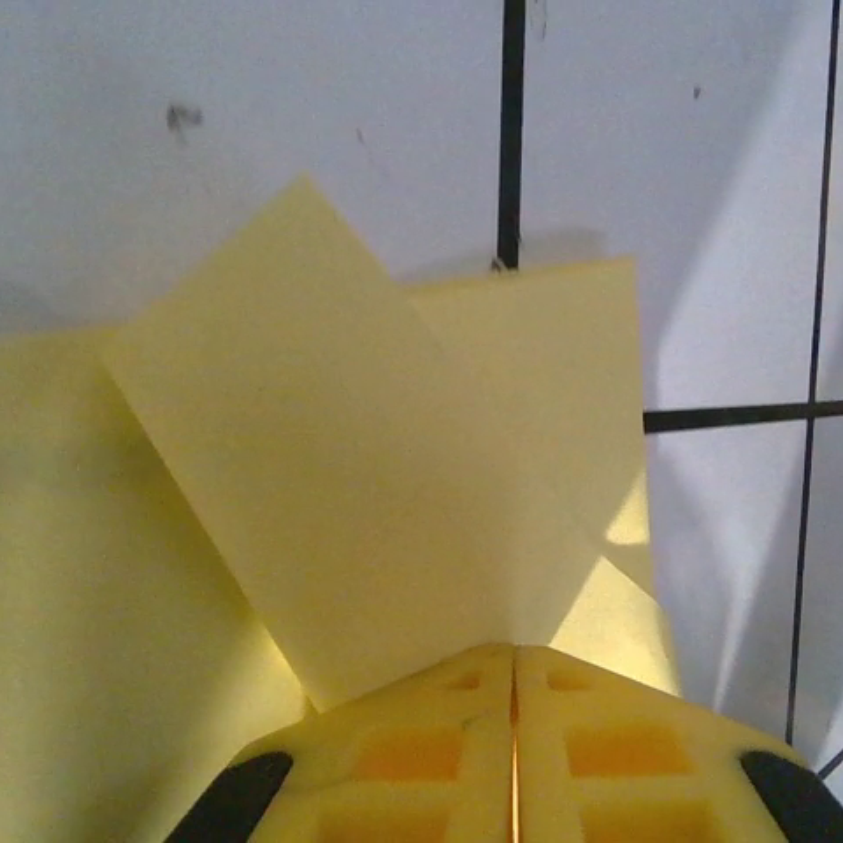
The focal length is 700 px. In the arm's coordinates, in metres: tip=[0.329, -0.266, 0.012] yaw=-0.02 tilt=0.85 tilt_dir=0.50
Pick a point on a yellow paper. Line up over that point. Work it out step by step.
Yellow paper: pixel (109, 666)
Where the gripper would land: (488, 669)
Gap right in the image ~ -0.047 m
Gap up in the image ~ 0.015 m
Image right, in the arm's axes = (cos(yaw), sin(yaw)) = (cos(-0.02), sin(-0.02)) = (1.000, -0.020)
Image up, in the arm's axes = (-sin(yaw), cos(yaw)) = (0.020, 1.000)
Move = gap right * image right + gap up * image up = -0.047 * (1.000, -0.020) + 0.015 * (0.020, 1.000) = (-0.047, 0.016) m
Goal = tip + move = (0.329, -0.266) + (-0.047, 0.016) = (0.282, -0.250) m
Distance to move = sqrt((-0.047)**2 + 0.016**2) = 0.050 m
Lined up to begin with (within 0.02 m)? 0.050 >= 0.02, so no
